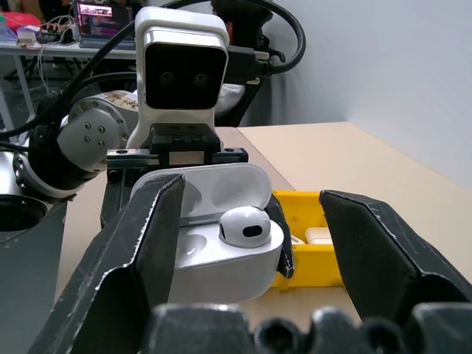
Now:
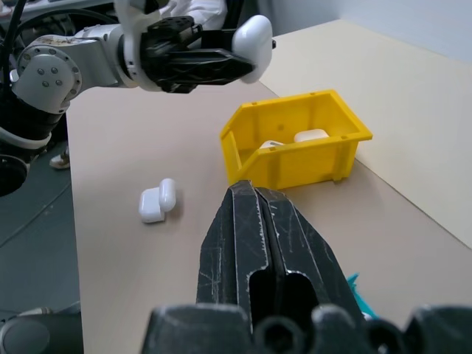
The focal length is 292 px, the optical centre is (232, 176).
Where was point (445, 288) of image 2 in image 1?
out of view
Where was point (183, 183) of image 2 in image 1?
hidden
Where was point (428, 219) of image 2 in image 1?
out of view
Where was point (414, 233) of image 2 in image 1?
out of view
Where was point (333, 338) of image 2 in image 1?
on the gripper
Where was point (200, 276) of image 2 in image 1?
on the gripper
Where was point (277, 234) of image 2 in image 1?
on the gripper
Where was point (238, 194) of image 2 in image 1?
on the gripper
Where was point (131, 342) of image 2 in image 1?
out of view
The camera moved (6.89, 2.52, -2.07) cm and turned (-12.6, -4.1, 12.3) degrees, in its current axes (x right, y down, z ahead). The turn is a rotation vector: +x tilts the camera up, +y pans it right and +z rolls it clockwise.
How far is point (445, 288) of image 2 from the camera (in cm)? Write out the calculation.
Same point in image 1: out of view, so can't triangulate
Depth ~ 28.1 cm
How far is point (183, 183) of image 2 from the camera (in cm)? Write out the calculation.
Same point in image 1: hidden, so can't triangulate
Depth ~ 41.1 cm
